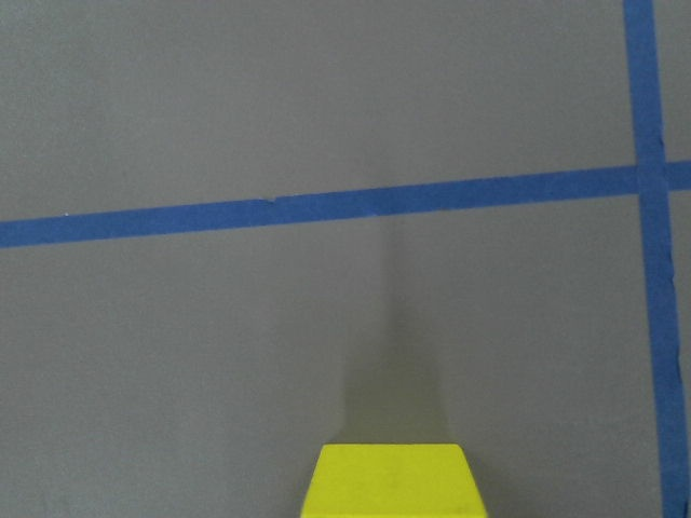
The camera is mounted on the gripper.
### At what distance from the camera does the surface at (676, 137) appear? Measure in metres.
It's roughly 0.171 meters from the lens.

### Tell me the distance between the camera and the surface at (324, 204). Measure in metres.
Somewhere near 0.181 meters.

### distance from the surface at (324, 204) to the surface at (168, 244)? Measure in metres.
Approximately 0.060 meters.

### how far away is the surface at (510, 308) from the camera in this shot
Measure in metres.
0.177 meters from the camera.

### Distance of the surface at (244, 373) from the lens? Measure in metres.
That's 0.185 meters.

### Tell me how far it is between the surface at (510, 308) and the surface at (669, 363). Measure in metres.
Somewhere around 0.057 meters.

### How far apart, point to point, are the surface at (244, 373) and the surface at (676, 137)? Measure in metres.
Close to 0.173 meters.

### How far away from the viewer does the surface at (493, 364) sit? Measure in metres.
Its depth is about 0.177 meters.

